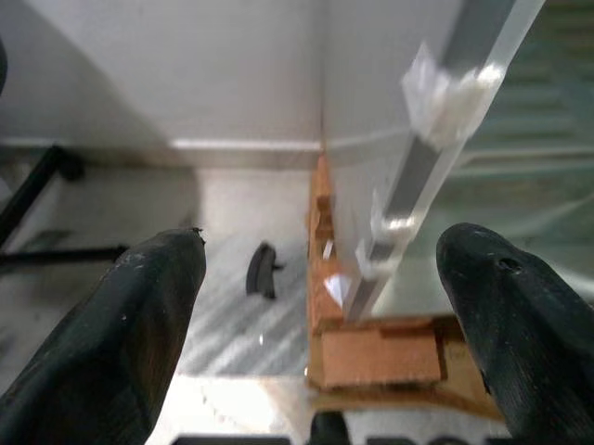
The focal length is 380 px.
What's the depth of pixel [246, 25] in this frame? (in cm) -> 61.4 cm
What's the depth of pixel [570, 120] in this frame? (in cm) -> 36.2 cm
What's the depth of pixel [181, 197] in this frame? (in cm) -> 89.4 cm
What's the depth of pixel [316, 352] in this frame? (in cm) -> 70.1 cm
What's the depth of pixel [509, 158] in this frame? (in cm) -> 34.9 cm
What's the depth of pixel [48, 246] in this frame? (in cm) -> 84.6 cm
